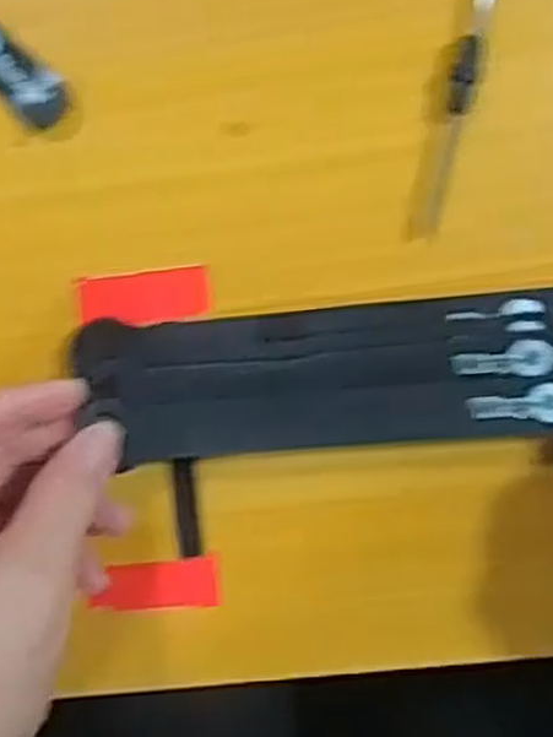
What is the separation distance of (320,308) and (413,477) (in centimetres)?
6.9

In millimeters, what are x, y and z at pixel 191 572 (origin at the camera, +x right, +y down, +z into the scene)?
(-31, 72, 335)

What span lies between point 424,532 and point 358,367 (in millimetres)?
64

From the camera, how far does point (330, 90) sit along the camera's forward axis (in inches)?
12.58

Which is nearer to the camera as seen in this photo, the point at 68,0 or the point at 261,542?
the point at 68,0

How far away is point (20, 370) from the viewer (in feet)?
1.067

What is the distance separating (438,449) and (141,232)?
5.15 inches

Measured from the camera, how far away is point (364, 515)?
34.8 cm

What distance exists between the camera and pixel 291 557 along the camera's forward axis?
0.350 m

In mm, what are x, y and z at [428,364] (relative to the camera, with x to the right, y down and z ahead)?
(51, -3, 331)

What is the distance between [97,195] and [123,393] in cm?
7.2

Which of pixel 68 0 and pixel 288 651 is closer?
pixel 68 0

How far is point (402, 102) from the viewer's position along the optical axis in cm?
31.9

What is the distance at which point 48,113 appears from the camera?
0.315m

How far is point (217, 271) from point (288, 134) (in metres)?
0.055

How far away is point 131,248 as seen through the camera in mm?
325

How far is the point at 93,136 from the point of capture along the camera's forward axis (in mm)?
318

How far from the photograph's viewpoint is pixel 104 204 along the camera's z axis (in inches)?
12.65

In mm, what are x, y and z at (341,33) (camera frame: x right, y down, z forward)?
(23, -119, 319)

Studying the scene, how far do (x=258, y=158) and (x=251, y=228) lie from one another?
2.5 centimetres
